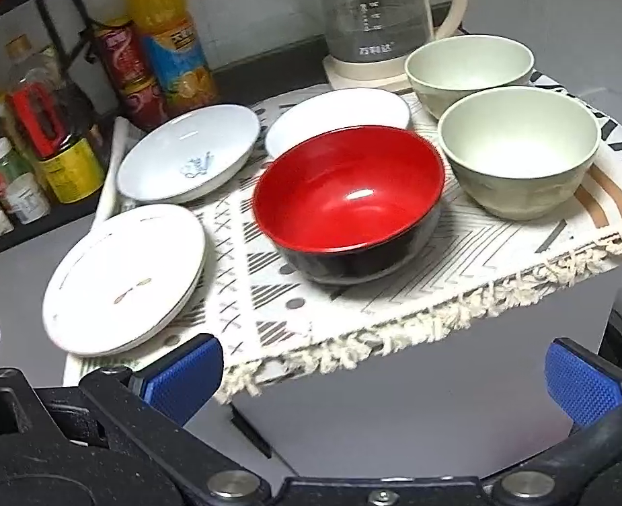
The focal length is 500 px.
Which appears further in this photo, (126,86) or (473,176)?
(126,86)

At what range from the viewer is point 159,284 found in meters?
0.50

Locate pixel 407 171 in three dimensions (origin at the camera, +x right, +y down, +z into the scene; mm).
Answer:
(89, -75, 451)

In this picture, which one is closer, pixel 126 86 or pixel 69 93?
pixel 69 93

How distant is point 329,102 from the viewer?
0.63 metres

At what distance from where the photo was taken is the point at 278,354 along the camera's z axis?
42.1 centimetres

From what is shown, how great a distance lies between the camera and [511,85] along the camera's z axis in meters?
0.47

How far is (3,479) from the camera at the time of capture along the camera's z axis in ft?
0.18

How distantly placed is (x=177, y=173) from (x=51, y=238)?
208 mm

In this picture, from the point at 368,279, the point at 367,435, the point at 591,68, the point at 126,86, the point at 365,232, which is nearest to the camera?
the point at 368,279

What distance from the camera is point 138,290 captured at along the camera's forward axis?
0.50 m

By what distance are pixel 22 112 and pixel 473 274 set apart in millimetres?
561

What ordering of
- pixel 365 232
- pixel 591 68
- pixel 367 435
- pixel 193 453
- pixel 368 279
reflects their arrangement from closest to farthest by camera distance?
pixel 193 453, pixel 368 279, pixel 365 232, pixel 367 435, pixel 591 68

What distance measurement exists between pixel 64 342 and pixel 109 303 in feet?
0.24

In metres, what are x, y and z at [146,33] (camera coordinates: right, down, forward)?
(-0.241, -0.301, 0.634)

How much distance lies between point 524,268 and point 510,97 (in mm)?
181

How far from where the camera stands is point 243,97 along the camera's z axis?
0.75 meters

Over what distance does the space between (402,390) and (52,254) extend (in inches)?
18.96

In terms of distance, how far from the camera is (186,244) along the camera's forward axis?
0.51 metres

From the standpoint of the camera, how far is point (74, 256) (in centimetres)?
53.8

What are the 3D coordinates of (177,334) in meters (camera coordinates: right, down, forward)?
(-0.124, 0.075, 0.449)

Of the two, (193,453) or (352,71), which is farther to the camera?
(352,71)

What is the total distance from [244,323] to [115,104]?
0.50 metres
